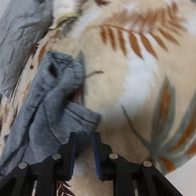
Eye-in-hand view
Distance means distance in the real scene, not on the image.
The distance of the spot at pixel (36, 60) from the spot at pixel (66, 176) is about seventeen inches.
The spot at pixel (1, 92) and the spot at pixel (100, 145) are twenty-six inches apart.
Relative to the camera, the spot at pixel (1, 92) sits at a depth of eighteen inches.
